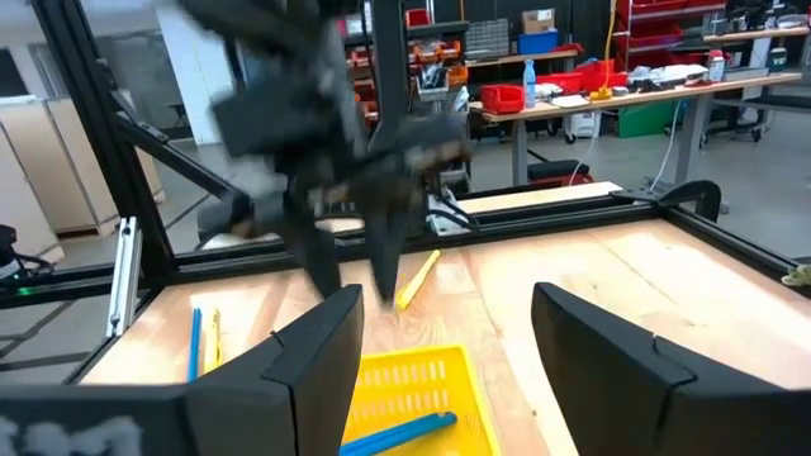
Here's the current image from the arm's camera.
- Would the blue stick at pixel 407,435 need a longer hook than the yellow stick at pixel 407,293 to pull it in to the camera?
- No.
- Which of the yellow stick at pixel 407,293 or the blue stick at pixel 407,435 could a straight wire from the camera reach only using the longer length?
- The yellow stick.
